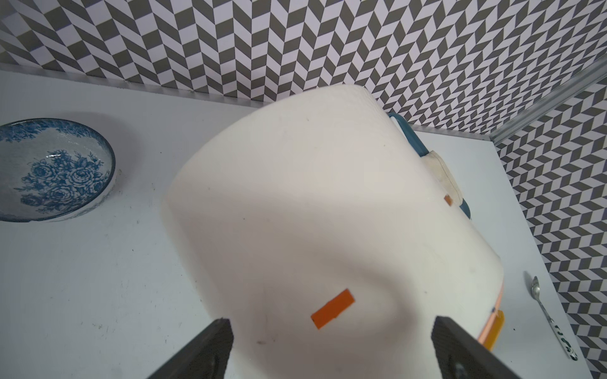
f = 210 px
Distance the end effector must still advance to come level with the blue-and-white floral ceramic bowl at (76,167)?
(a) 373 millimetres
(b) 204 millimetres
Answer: b
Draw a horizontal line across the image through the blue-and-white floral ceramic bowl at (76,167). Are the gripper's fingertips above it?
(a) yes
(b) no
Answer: b
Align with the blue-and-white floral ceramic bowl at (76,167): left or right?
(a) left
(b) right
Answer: a
